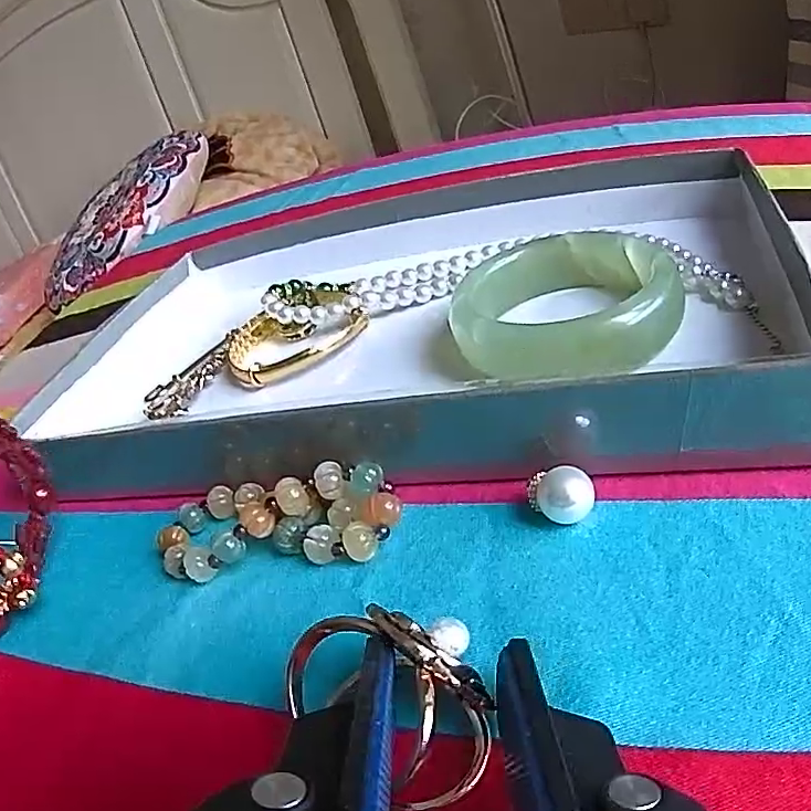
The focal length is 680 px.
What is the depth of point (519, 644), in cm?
11.7
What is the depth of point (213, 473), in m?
0.208
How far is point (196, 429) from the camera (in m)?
0.193
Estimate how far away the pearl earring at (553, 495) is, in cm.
16.0
